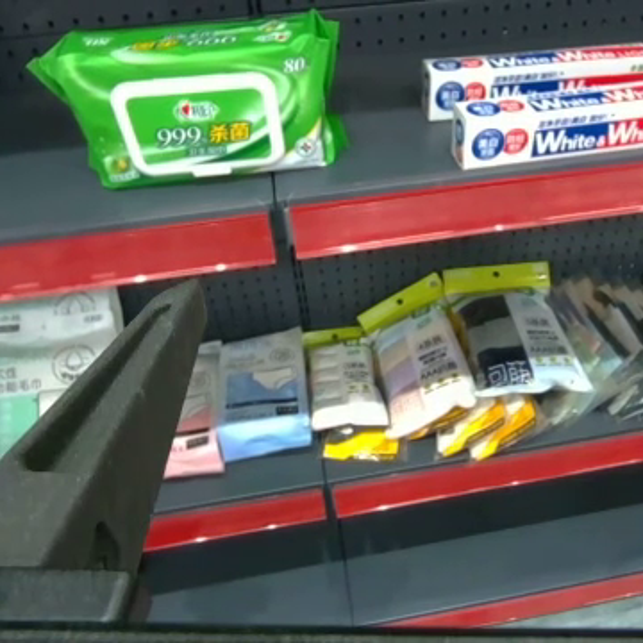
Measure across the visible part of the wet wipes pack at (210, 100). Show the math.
Real span ~ 18.2 cm
Opposite edges: (72, 112), (327, 90)
Apparent span = sqrt((327 - 72)**2 + (112 - 90)**2) = 256 px
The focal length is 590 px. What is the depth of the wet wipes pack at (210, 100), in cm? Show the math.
Depth = focal length * real span / apparent span = 590 * 18.2 / 256 = 41.9 cm
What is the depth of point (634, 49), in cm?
52.2
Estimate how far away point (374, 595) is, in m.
0.983
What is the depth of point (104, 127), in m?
0.425
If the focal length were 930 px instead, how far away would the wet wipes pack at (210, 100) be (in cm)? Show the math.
Depth = focal length * real span / apparent span = 930 * 18.2 / 256 = 66.1 cm
